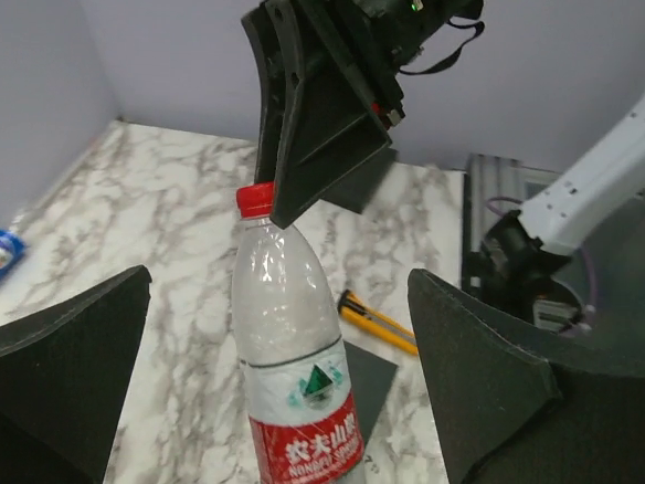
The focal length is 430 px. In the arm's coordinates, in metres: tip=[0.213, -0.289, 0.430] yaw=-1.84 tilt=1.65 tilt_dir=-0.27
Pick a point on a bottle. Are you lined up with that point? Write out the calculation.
Bottle: pixel (307, 437)
Where the gripper would land if lowered vertically: (296, 426)
Error right in the picture ≈ 0.006 m
Error up in the picture ≈ -0.003 m
Picture right, in the arm's axes = (cos(yaw), sin(yaw)) = (cos(-1.84), sin(-1.84)) = (-0.266, -0.964)
Picture up, in the arm's axes = (-sin(yaw), cos(yaw)) = (0.964, -0.266)
Move = error right * picture right + error up * picture up = 0.006 * (-0.266, -0.964) + (-0.003) * (0.964, -0.266) = (-0.004, -0.005) m
New position = tip + move = (0.213, -0.289) + (-0.004, -0.005) = (0.209, -0.294) m
Length of the move = sqrt((-0.004)^2 + (-0.005)^2) = 0.006 m
Lined up (within 0.02 m)? 0.006 < 0.02, so yes
